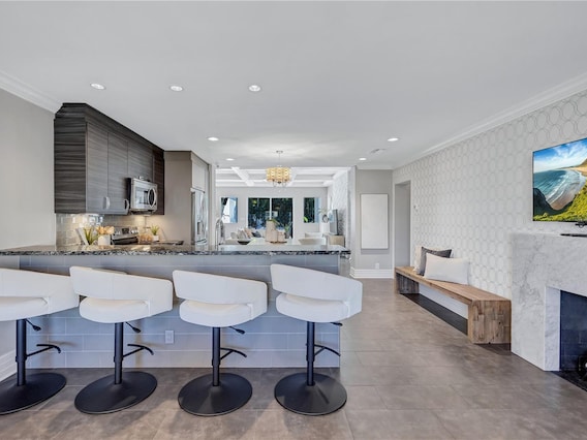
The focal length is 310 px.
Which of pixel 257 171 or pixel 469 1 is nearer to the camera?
pixel 469 1

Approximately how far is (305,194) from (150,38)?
1003cm

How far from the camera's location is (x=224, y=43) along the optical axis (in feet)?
6.51

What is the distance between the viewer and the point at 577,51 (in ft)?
7.21

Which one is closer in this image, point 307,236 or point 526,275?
point 526,275

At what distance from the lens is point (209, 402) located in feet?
7.07

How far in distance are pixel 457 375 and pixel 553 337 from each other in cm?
94

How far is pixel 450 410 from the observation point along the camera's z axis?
218 cm

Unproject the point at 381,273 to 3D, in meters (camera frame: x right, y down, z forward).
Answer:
(1.91, 1.16, 6.75)

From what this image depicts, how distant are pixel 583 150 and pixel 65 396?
178 inches

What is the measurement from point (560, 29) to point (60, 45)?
3.16 metres

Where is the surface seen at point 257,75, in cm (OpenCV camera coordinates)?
(-29, -115, 243)

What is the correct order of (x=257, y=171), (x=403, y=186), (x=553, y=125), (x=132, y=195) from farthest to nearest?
(x=257, y=171) > (x=403, y=186) > (x=132, y=195) > (x=553, y=125)

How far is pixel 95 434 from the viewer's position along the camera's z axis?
184 centimetres

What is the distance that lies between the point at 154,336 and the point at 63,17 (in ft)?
7.86

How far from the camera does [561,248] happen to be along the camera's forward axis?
2636mm

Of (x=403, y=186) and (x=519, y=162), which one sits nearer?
(x=519, y=162)

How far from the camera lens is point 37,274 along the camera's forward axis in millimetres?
2163

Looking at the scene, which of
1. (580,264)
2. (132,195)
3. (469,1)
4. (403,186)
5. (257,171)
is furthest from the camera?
(257,171)

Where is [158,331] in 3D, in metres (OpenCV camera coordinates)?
(-1.20, 0.99, 2.66)

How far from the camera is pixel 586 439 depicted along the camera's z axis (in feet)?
6.34

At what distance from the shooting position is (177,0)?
5.19 feet

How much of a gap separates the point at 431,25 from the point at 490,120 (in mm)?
2250
